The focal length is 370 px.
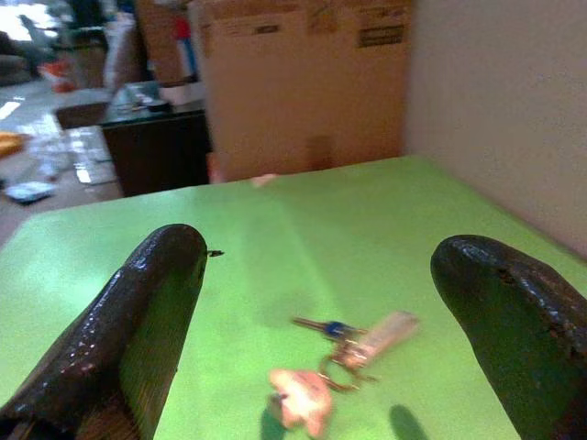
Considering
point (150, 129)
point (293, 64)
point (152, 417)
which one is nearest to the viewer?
point (152, 417)

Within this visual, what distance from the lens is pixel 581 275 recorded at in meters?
0.347

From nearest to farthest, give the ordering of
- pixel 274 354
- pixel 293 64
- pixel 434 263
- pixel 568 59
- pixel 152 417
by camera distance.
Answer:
pixel 152 417 < pixel 434 263 < pixel 274 354 < pixel 568 59 < pixel 293 64

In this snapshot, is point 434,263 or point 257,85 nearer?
point 434,263

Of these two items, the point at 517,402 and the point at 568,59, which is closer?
the point at 517,402

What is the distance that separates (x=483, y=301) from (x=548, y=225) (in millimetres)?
412

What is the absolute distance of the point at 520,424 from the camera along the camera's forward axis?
73 millimetres

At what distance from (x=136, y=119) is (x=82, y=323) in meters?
0.916

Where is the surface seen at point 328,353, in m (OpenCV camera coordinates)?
(0.027, 0.106, 0.281)

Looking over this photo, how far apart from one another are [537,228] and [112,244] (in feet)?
1.660

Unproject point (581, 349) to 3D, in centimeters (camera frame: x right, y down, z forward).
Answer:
(4.8, 2.3, 6.1)

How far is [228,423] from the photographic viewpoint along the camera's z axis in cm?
23.8

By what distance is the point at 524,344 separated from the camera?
7.0cm

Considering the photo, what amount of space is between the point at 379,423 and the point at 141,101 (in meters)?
1.007

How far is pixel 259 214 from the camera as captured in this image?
1.595ft

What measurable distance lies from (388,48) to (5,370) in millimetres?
595

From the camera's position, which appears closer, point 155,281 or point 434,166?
point 155,281

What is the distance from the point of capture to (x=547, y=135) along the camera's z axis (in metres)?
0.393

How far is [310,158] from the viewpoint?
62.0 cm

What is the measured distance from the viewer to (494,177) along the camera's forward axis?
47.3 centimetres

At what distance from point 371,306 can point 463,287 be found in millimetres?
245

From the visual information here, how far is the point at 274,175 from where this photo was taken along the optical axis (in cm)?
59.2

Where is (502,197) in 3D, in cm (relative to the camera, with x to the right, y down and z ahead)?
(26.7, -2.2, 46.8)
